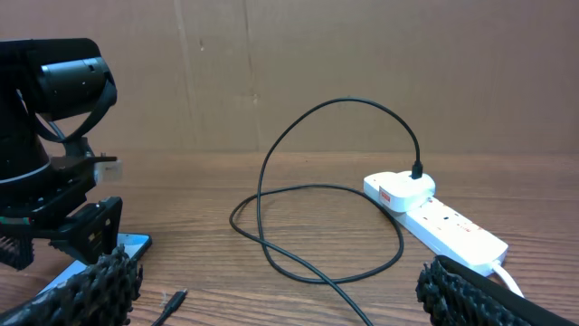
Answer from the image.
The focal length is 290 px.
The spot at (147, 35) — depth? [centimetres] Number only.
59.1

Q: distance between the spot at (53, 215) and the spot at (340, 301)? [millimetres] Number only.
271

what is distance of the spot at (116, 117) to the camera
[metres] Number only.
0.679

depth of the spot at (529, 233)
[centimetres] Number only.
35.9

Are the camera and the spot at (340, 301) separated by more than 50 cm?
no

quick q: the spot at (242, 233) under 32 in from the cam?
yes

